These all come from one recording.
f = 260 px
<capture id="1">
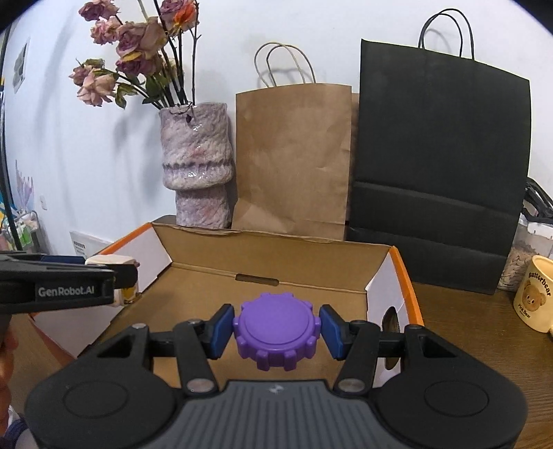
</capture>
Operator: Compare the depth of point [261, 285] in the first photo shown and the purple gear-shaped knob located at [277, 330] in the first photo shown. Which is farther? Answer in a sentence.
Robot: Point [261, 285] in the first photo shown lies farther out.
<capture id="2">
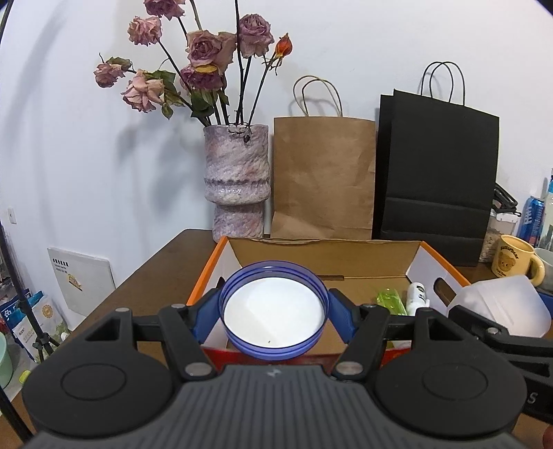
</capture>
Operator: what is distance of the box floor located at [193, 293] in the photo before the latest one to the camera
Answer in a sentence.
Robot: I'd say 31.2 centimetres.
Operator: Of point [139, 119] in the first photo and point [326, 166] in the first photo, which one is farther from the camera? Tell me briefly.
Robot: Point [139, 119] in the first photo, I'd say.
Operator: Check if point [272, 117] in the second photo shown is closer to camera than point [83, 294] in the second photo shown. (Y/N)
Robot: Y.
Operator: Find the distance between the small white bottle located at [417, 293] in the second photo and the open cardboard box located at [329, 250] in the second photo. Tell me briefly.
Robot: Straight line: 15.3 centimetres.
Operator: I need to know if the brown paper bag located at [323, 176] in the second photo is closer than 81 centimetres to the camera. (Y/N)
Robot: Y.
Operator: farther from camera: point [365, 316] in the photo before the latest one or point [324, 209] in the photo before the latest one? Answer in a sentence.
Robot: Point [324, 209] in the photo before the latest one is further away.
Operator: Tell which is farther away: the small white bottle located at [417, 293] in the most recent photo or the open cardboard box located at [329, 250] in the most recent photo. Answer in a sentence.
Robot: It's the open cardboard box.
